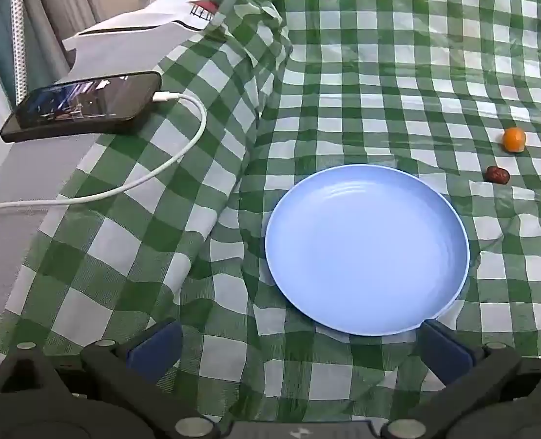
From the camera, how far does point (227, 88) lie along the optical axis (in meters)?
0.390

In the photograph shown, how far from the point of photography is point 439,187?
1.282 ft

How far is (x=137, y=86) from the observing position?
0.964ft

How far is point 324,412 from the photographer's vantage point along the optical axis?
0.827ft

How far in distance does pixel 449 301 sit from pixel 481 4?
1.682ft

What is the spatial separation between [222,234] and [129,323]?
0.159 m

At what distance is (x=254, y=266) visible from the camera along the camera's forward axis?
1.116ft

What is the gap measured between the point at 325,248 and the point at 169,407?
30.2 centimetres

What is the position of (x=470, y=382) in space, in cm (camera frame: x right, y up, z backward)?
(4.2, -3.5, -6.4)

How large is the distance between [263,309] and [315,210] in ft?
0.404

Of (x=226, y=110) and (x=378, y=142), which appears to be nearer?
(x=226, y=110)

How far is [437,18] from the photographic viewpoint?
49.0cm

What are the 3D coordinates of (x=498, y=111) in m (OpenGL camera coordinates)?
(0.350, 0.173, -0.464)

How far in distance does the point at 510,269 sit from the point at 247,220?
0.286 metres

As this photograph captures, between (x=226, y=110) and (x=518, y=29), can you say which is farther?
(x=518, y=29)

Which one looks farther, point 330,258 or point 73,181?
point 330,258

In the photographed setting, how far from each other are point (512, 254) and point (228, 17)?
42.5cm

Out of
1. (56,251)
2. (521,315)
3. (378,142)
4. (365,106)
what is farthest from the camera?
(365,106)

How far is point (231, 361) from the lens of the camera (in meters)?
0.245

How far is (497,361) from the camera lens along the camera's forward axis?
7.0 centimetres

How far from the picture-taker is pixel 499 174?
15.07 inches

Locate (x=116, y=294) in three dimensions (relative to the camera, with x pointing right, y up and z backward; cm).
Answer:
(-10.3, -4.9, -22.2)

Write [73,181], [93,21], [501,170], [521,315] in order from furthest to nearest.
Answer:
[93,21] > [501,170] > [521,315] > [73,181]
